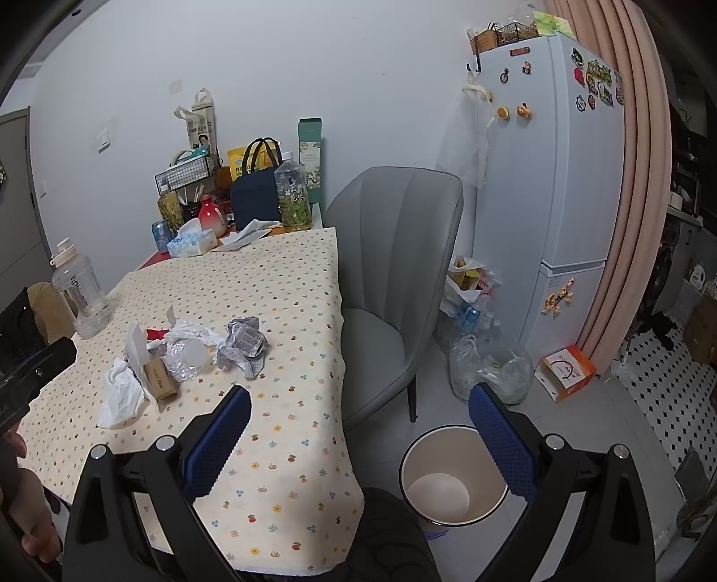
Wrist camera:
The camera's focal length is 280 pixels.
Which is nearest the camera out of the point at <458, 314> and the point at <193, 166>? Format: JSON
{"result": "point at <193, 166>"}
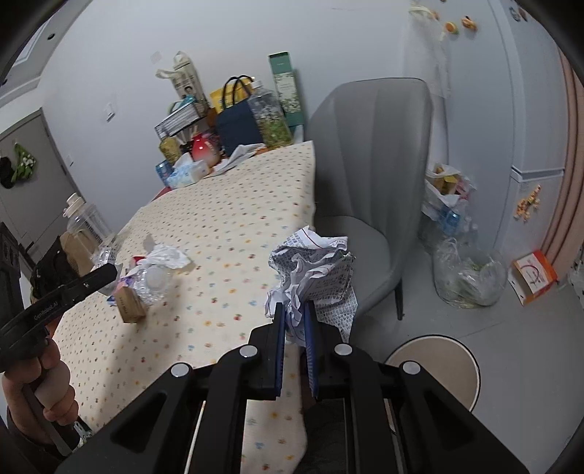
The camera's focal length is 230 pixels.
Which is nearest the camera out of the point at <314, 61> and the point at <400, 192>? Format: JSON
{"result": "point at <400, 192>"}
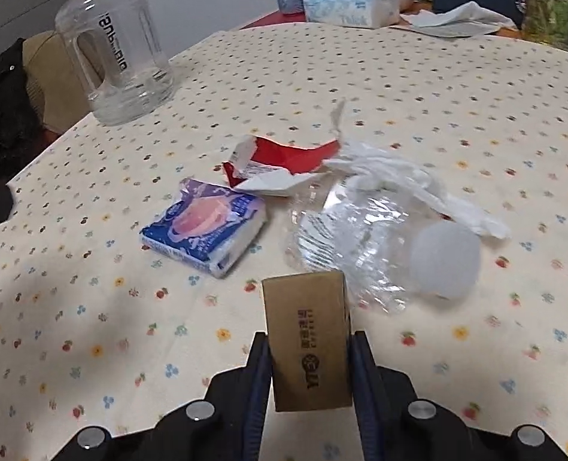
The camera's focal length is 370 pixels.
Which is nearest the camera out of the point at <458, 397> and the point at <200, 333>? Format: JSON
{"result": "point at <458, 397>"}
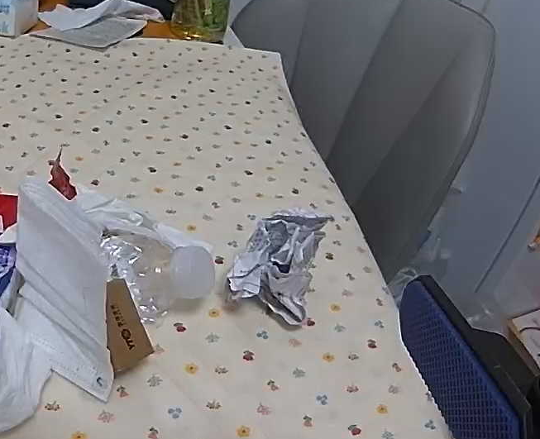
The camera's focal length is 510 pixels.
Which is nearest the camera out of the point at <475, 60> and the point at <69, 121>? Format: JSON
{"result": "point at <69, 121>"}
